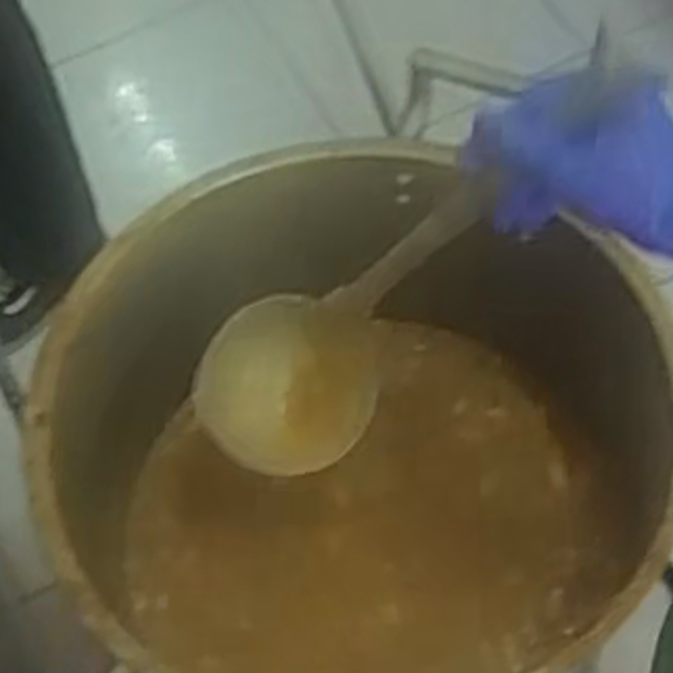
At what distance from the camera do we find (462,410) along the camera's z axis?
1.014 metres

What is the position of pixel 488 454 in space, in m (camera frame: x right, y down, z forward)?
(0.118, 0.093, 0.992)

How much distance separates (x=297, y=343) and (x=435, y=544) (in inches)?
7.92

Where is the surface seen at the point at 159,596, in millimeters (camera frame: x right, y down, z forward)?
(-137, 202, 975)

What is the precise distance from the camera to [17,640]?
1461 millimetres

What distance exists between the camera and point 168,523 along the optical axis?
0.987 meters

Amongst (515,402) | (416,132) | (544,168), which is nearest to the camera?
(544,168)

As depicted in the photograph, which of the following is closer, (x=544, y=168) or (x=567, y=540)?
(x=544, y=168)

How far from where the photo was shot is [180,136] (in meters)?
2.032

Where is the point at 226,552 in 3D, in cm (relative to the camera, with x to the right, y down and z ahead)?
(-8.3, 16.4, 95.5)

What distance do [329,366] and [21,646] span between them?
759mm

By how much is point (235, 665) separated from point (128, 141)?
1.234 meters

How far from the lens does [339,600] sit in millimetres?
944

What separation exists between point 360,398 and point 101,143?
47.21 inches

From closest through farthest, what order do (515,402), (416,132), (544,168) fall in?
(544,168) → (416,132) → (515,402)

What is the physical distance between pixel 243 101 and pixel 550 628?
4.242ft

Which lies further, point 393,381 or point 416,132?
point 393,381

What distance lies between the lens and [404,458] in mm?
996

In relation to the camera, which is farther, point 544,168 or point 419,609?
point 419,609

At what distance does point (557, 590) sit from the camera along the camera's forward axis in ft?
3.023

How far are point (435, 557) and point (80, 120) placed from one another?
1.238m

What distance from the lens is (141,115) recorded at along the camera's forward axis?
1990 millimetres

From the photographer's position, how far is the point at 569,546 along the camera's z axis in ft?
3.111
